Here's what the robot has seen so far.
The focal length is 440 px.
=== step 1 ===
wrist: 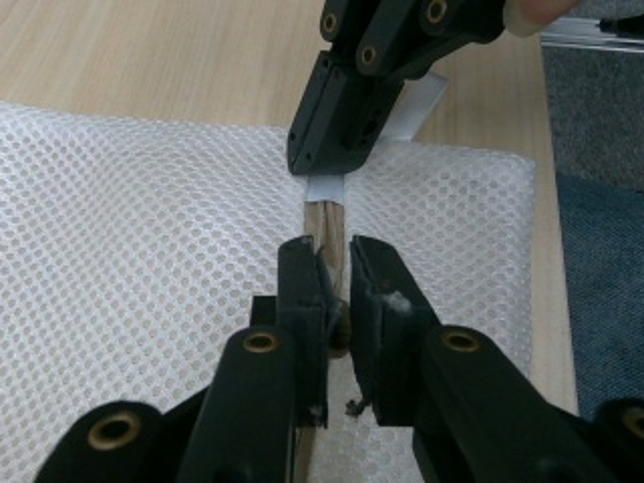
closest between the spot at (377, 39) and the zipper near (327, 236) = the spot at (377, 39)
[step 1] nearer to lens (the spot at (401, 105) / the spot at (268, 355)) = the spot at (268, 355)
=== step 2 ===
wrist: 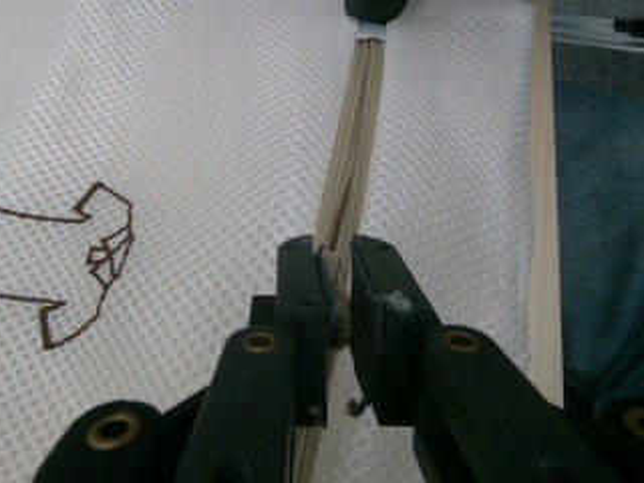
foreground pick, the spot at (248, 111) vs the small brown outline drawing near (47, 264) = the small brown outline drawing near (47, 264)
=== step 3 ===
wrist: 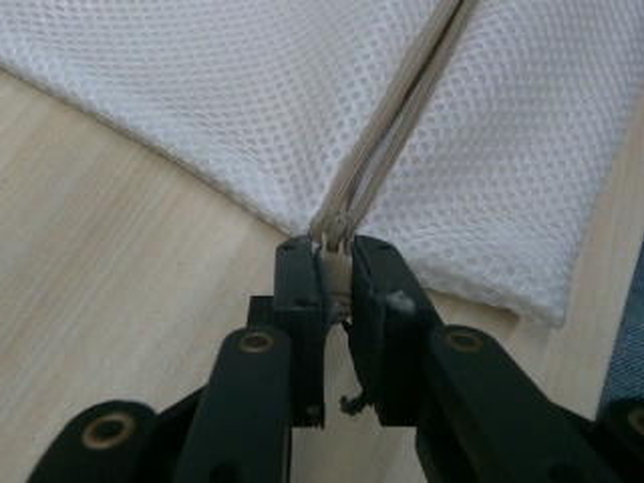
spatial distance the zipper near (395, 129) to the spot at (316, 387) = 9.1 cm
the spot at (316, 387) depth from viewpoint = 7.7 cm
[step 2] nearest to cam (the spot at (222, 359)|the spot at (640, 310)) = the spot at (222, 359)
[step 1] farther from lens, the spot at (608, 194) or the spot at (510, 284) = the spot at (608, 194)
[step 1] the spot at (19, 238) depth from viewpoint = 14.7 cm
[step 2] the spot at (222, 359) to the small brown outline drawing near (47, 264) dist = 12.1 cm
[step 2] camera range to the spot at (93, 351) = 14.2 cm
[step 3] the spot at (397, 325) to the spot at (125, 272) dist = 8.7 cm
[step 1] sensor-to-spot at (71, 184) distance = 15.5 cm
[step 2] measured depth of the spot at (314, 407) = 7.9 cm
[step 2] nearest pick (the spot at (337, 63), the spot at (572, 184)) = the spot at (337, 63)
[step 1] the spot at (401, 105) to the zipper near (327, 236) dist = 5.5 cm
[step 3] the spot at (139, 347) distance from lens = 12.0 cm
